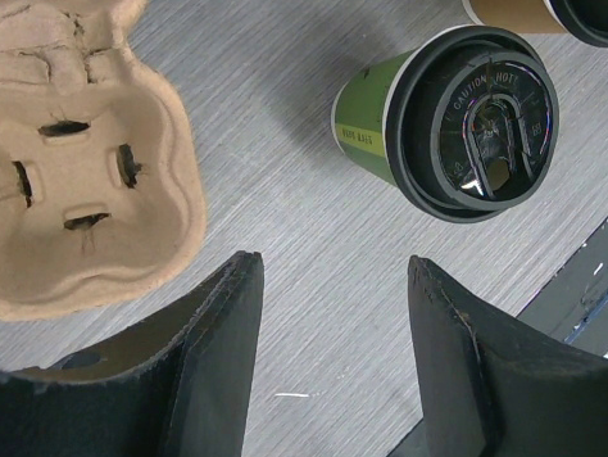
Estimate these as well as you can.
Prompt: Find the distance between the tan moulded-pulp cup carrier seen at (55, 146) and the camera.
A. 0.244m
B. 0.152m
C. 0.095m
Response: A

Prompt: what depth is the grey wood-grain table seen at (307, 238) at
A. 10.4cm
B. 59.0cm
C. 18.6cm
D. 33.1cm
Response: D

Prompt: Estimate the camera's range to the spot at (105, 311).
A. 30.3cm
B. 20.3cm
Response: A

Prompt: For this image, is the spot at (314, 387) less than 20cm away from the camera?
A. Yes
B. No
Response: B

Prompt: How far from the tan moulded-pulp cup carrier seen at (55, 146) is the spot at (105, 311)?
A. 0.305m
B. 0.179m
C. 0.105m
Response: C

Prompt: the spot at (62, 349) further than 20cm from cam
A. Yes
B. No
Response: A

